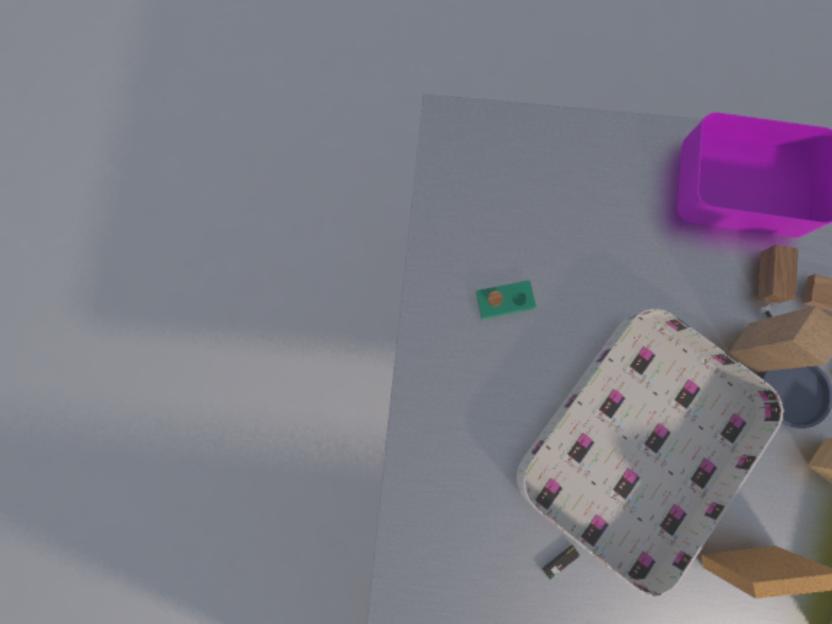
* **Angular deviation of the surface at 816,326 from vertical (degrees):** 90
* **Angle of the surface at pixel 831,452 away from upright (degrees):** 0
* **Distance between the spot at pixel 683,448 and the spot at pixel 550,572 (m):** 0.261
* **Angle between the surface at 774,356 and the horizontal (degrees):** 90
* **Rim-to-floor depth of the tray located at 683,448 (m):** 0.067
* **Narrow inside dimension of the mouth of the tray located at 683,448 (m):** 0.235
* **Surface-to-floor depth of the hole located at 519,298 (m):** 0.009
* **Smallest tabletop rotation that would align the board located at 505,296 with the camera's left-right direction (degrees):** 11
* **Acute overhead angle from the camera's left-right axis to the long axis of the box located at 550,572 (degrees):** 35
